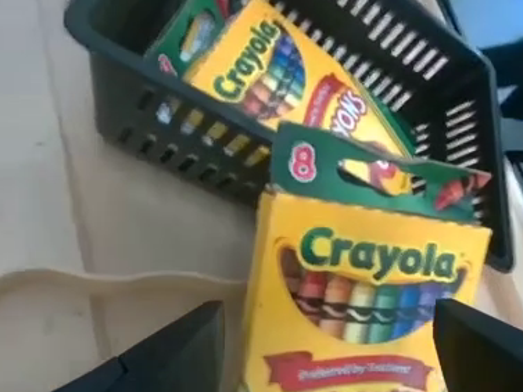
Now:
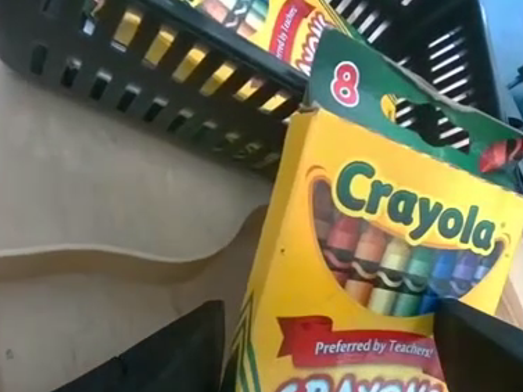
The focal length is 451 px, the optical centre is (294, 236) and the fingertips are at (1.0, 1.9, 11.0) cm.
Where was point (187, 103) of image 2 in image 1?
[232, 169]
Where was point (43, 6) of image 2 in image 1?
[138, 105]
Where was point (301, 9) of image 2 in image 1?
[333, 85]
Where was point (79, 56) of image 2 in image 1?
[156, 134]
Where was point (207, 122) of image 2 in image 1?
[248, 182]
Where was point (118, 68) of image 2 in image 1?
[184, 144]
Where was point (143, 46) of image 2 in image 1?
[208, 129]
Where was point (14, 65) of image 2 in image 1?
[106, 135]
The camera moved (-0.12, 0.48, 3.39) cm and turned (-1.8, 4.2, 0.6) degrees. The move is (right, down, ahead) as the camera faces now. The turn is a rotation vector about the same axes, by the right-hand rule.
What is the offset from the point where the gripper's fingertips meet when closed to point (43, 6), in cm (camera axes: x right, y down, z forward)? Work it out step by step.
Same point in image 1: (138, 105)
Lens distortion: small
Corrected for the turn = (138, 105) rotated by (1.8, -4.2, -0.6) degrees = (97, 87)
Parallax in y = 87 − 6 = 81 px
Pixels from centre = 87 − 236 = -149 px
Depth = (focal length × move down − pixels from centre × move ahead) ÷ parallax = (451 × 0.48 − (-149) × 3.39) ÷ 81 = (216.48 − (-505.11)) ÷ 81 = 721.59 ÷ 81 = 8.9 cm
Right of the camera = (x − centre x) × depth ÷ focal length = (43 − 294) × 8.9 ÷ 451 = -5.0 cm
Down from the camera = (y − centre y) × depth ÷ focal length = (6 − 236) × 8.9 ÷ 451 = -4.5 cm
From the fingertips = (right, down, depth) − fingertips = (-5.0, -4.5, 8.9) − (1.0, 1.9, 11.0) = (-6.0, -6.4, -2.1) cm
If I closed now, would that point be between the fingertips? no
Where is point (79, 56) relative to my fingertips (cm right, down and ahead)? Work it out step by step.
Same point in image 1: (156, 134)
Lens distortion: small
Corrected for the turn = (156, 134) rotated by (1.8, -4.2, -0.6) degrees = (117, 118)
Parallax in y = 118 − 56 = 62 px
Pixels from centre = 118 − 236 = -118 px
Depth = (focal length × move down − pixels from centre × move ahead) ÷ parallax = (451 × 0.48 − (-118) × 3.39) ÷ 62 = (216.48 − (-400.02)) ÷ 62 = 616.5 ÷ 62 = 9.9 cm
Right of the camera = (x − centre x) × depth ÷ focal length = (79 − 294) × 9.9 ÷ 451 = -4.7 cm
Down from the camera = (y − centre y) × depth ÷ focal length = (56 − 236) × 9.9 ÷ 451 = -4.0 cm
From the fingertips = (right, down, depth) − fingertips = (-4.7, -4.0, 9.9) − (1.0, 1.9, 11.0) = (-5.7, -5.9, -1.1) cm
If I closed now, would that point be between the fingertips? no
